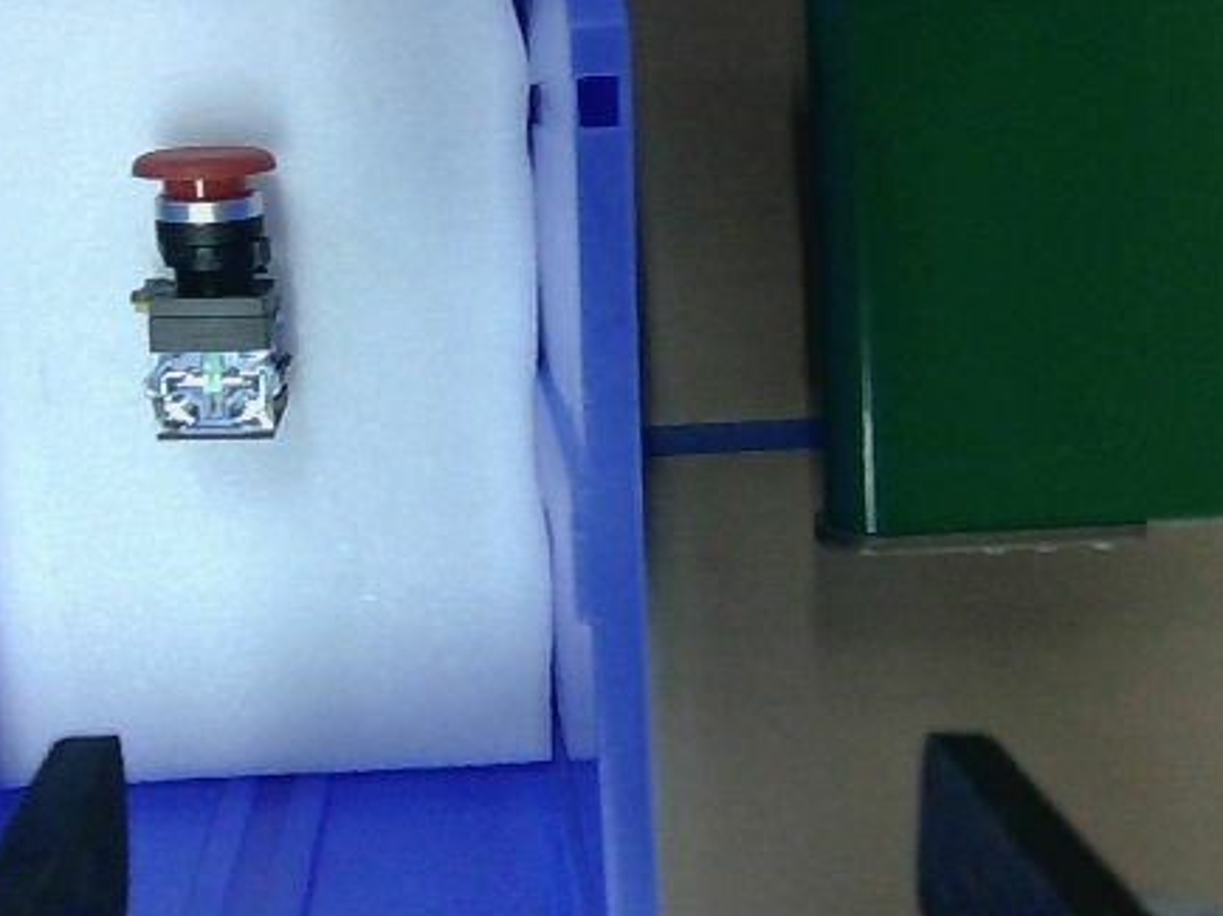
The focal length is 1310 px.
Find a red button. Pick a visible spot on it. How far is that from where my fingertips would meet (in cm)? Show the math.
Where the fingertips would meet: at (534, 761), depth ≈ 16.0 cm
Red button: at (195, 173), depth ≈ 33.8 cm
Ahead = object depth - fingertip depth = 33.8 - 16.0 = 17.8 cm
Right of the fingertips ≈ -7.4 cm
Down from the fingertips ≈ -8.8 cm
Total distance = sqrt(ahead^2 + right^2 + down^2) = sqrt(17.8^2 + (-7.4)^2 + (-8.8)^2) = 21.2 cm
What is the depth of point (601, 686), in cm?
28.3
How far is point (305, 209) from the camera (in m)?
0.373
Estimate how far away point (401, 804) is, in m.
0.383
